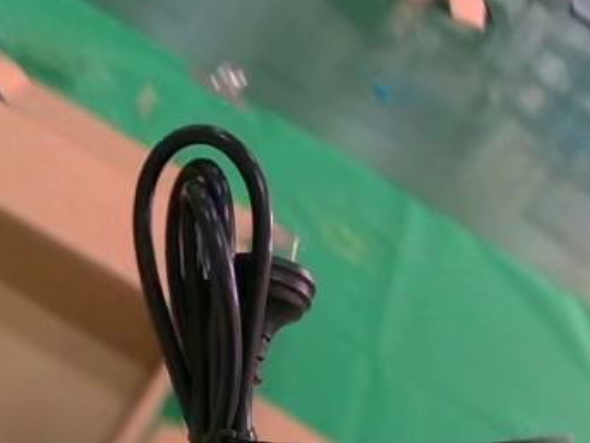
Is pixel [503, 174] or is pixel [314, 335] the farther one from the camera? pixel [503, 174]
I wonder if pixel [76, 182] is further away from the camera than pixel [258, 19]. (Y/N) N.
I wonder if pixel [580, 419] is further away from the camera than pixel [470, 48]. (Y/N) N.
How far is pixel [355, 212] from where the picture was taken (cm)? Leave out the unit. 70.8
